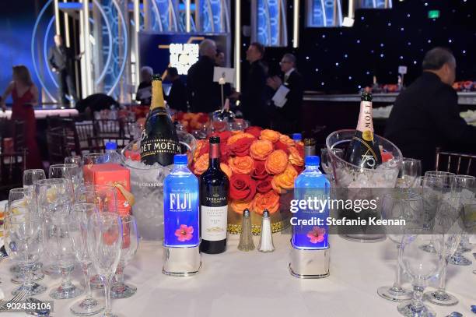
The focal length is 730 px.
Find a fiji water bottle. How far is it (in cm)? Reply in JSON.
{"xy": [310, 208], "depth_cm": 167.0}
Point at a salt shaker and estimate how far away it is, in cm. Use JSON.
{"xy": [266, 234], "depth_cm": 185.2}
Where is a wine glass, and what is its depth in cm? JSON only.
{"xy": [394, 234], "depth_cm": 158.8}
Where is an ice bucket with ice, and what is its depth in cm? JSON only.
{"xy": [362, 183], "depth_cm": 189.7}
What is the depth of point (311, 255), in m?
1.670
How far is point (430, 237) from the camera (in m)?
1.515
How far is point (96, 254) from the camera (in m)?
1.466
